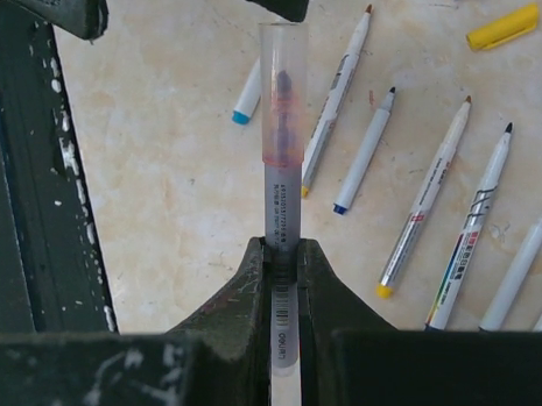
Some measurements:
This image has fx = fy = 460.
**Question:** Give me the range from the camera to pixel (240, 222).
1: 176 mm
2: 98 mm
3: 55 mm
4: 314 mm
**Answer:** 4: 314 mm

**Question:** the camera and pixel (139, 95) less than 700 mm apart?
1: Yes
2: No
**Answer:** 1: Yes

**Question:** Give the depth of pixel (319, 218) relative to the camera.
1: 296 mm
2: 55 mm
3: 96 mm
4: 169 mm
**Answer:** 1: 296 mm

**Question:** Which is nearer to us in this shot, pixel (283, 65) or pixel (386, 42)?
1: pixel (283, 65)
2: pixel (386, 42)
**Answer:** 1: pixel (283, 65)

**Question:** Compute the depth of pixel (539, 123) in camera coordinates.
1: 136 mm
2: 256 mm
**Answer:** 2: 256 mm

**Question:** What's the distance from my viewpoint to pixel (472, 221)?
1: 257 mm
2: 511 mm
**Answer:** 1: 257 mm

